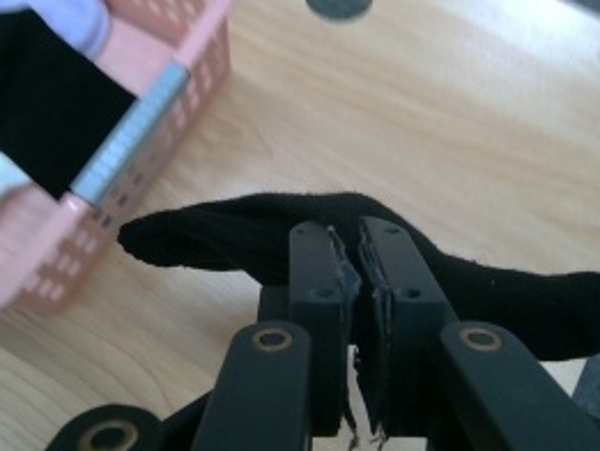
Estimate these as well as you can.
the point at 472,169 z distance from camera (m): 0.32
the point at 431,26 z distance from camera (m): 0.35
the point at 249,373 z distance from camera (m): 0.06
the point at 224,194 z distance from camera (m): 0.31
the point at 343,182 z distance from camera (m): 0.32
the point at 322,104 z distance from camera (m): 0.33
